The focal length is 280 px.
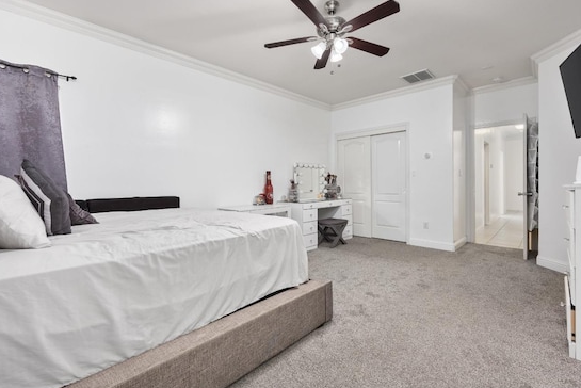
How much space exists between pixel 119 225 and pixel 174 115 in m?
1.82

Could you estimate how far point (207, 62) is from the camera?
3.61 metres

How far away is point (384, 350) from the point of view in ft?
5.93

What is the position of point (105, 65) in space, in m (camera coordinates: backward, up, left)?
(-2.89, 1.29, 1.85)

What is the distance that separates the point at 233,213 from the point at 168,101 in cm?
181

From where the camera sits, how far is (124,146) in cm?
301

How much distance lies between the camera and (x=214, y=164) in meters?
3.84

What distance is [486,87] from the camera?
4.35 m

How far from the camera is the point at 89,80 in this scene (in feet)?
9.17

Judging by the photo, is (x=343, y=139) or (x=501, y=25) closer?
(x=501, y=25)

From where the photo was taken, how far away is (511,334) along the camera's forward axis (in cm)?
193

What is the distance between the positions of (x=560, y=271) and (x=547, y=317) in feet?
4.74

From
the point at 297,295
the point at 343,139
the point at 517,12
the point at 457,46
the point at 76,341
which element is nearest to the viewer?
the point at 76,341

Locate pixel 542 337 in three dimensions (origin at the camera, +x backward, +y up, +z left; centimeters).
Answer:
(-188, -96, -169)

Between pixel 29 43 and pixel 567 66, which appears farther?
pixel 29 43

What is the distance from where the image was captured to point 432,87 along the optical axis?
4.22 meters

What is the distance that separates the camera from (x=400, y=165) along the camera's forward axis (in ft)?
15.7

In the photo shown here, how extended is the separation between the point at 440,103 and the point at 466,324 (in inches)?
128

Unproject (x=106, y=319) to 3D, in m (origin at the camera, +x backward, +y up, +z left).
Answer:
(-1.16, -0.49, 0.72)

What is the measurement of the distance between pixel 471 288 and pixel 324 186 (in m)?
3.00

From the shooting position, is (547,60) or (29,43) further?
(547,60)

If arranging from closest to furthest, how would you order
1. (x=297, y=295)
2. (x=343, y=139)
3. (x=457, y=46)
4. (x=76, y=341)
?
(x=76, y=341)
(x=297, y=295)
(x=457, y=46)
(x=343, y=139)

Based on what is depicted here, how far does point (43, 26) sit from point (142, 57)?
81 cm
